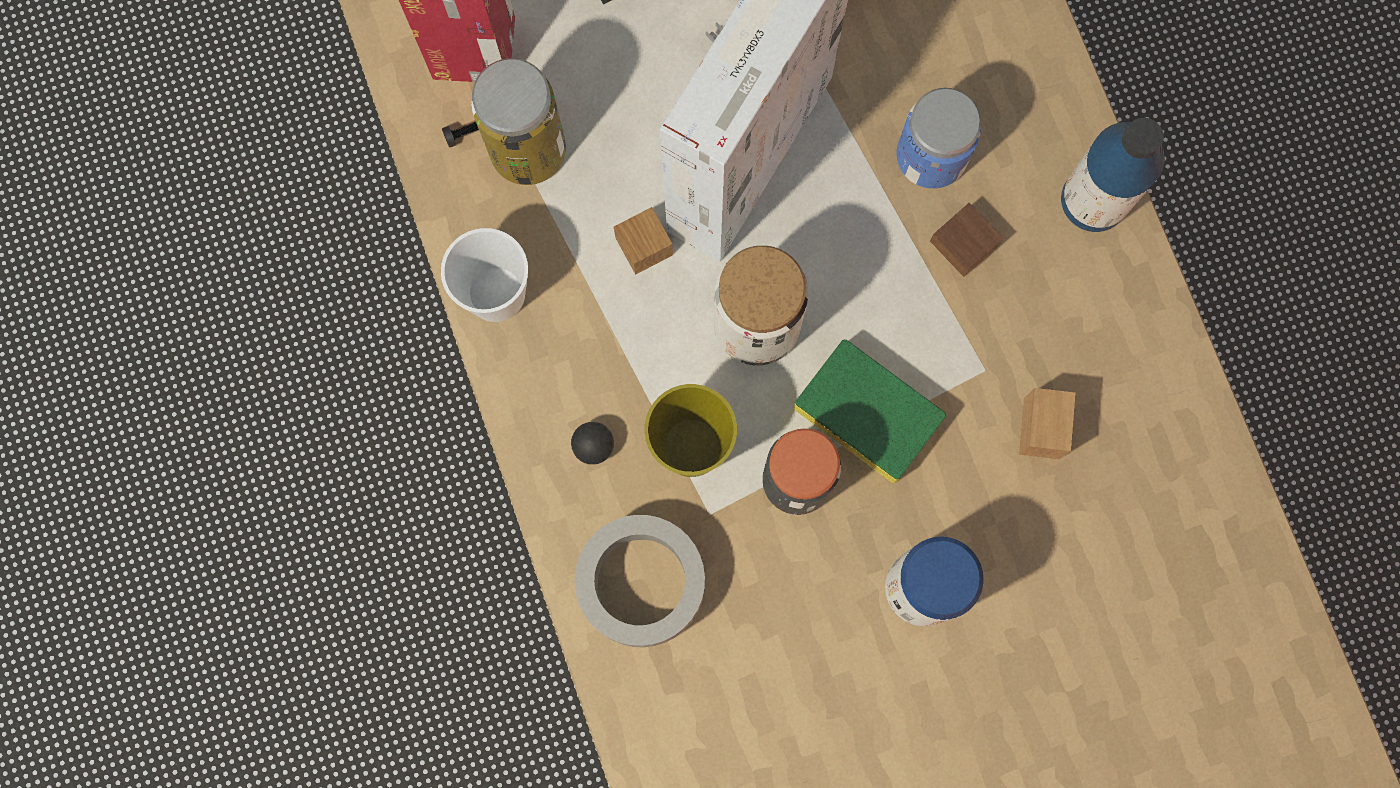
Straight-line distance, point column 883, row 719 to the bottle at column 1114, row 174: fifty centimetres.
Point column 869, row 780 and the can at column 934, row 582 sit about twenty centimetres from each other.
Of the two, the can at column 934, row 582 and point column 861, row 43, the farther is point column 861, row 43.
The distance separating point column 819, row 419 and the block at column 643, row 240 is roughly twenty-two centimetres.
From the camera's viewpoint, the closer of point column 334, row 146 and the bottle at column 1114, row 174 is the bottle at column 1114, row 174.
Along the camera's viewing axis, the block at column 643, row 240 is one hundred forty-seven centimetres out.
